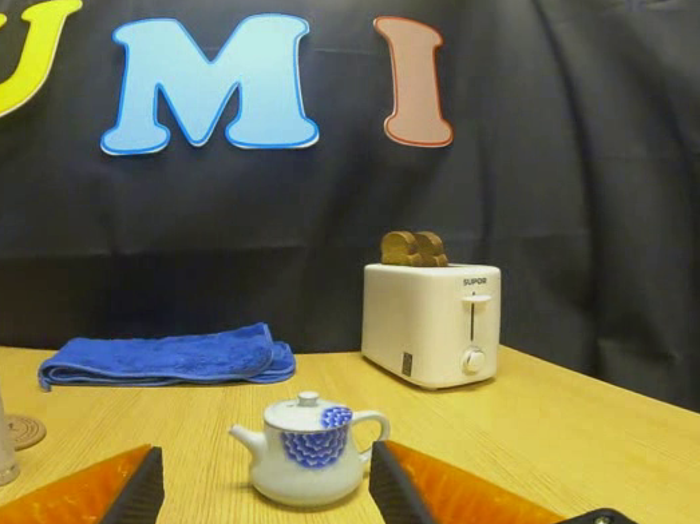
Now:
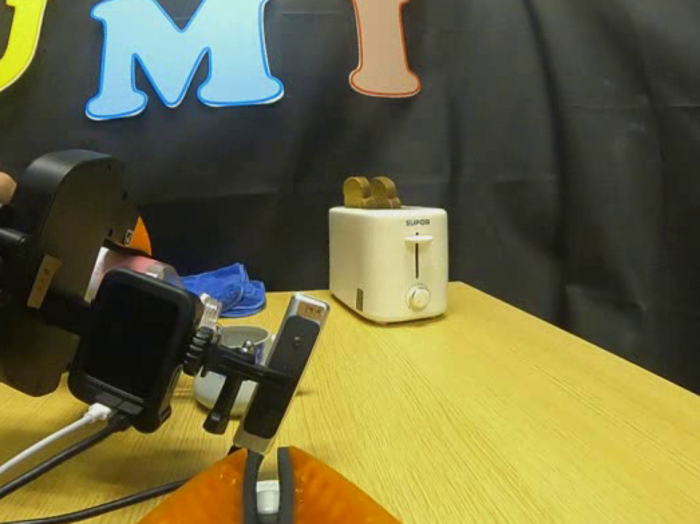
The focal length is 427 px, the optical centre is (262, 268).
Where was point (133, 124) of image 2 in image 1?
[152, 162]
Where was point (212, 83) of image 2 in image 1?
[241, 122]
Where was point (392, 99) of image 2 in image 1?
[426, 149]
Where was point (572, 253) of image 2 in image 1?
[604, 307]
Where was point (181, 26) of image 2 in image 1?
[210, 57]
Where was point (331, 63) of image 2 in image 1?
[365, 107]
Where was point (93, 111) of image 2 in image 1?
[108, 144]
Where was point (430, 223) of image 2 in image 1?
[487, 282]
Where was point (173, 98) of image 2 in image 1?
[198, 136]
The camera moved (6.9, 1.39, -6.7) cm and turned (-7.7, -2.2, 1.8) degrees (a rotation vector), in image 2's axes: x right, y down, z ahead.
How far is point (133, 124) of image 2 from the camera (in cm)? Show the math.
Match in image 1: (152, 162)
Lens distortion: too large to triangulate
Estimated depth ~ 69.3 cm
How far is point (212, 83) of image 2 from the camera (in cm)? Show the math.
Match in image 1: (241, 122)
Lens distortion: too large to triangulate
Estimated depth ~ 68.8 cm
